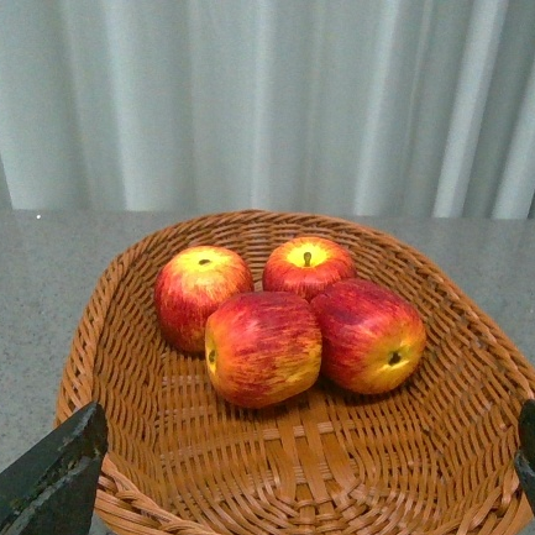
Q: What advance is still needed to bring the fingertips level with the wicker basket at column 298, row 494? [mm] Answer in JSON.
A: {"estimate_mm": 90}
